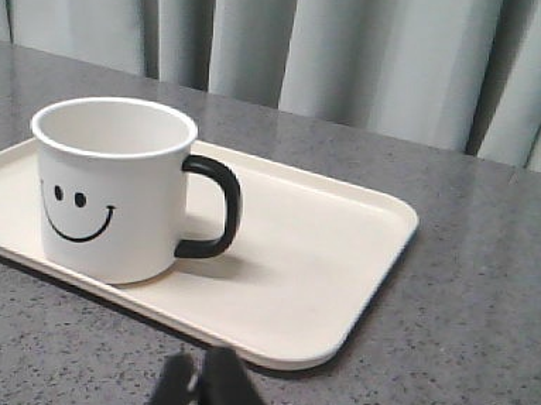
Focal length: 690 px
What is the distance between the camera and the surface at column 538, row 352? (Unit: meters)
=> ~0.403 m
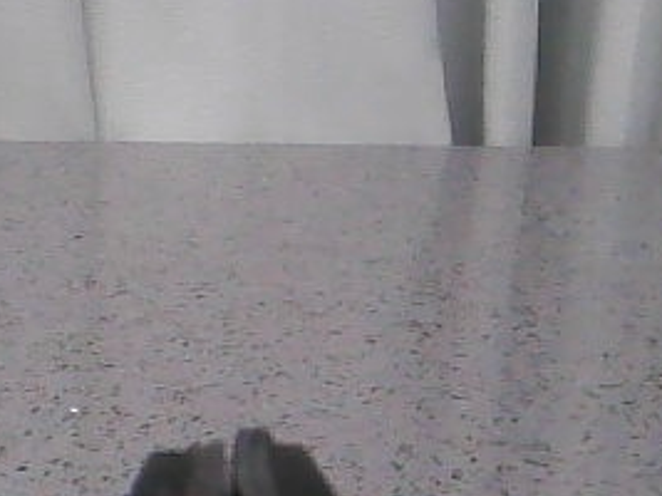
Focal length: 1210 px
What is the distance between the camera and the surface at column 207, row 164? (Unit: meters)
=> ~0.614 m
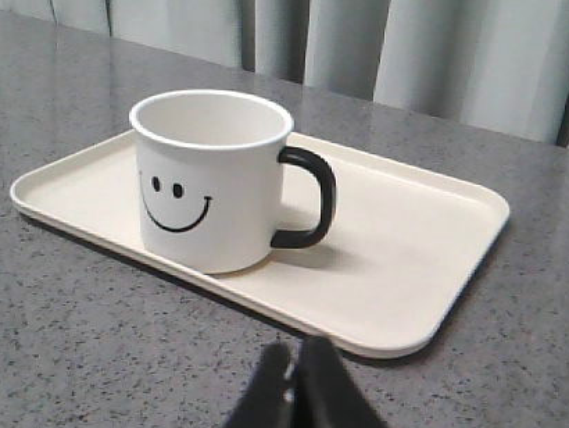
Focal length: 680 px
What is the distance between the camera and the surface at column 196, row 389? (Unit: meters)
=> ~0.331 m
